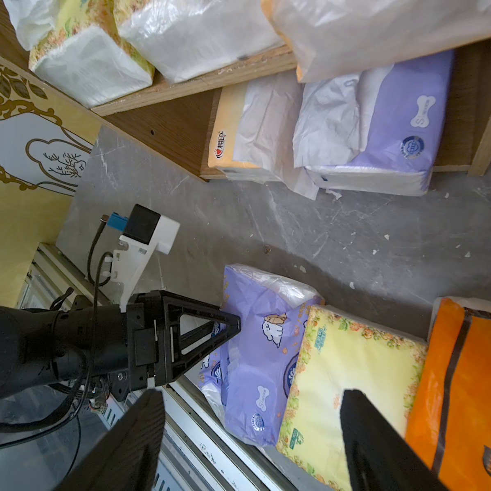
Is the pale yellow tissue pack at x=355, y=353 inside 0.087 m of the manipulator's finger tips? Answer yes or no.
no
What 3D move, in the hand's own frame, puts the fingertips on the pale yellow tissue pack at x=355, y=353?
0.084 m right, 0.081 m down and 0.099 m forward
